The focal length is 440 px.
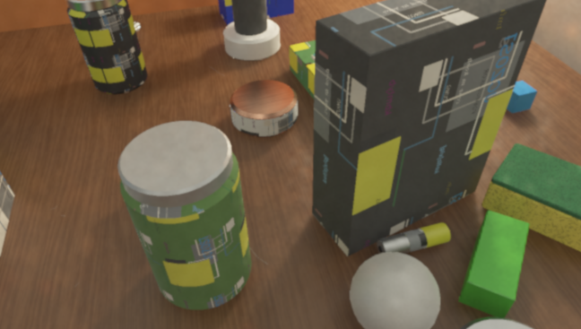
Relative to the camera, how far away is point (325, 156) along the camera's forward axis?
0.374m

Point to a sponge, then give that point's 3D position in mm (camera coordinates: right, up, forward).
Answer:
[559,199], at (240, -31, 403)

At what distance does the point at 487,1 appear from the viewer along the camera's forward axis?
32.5 cm

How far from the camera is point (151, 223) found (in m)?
0.294

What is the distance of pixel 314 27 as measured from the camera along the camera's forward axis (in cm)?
76.8

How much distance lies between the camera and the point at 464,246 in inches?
16.43

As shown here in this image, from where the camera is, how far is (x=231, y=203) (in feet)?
1.025

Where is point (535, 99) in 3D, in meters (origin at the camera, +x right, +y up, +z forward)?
(0.321, 0.085, 0.590)

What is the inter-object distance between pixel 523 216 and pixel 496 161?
9.3 centimetres

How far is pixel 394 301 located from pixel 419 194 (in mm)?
129

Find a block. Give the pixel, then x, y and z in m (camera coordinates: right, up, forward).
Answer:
(521, 97), at (0.284, 0.083, 0.554)

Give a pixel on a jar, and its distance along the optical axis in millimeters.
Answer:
(107,36), 562 millimeters

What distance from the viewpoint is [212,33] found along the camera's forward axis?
29.99 inches

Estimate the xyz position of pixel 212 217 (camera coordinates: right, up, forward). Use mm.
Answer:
(-54, -36, 300)

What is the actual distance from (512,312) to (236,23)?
0.525 metres

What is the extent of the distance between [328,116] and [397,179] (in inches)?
3.29

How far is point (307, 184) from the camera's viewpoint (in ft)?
1.581
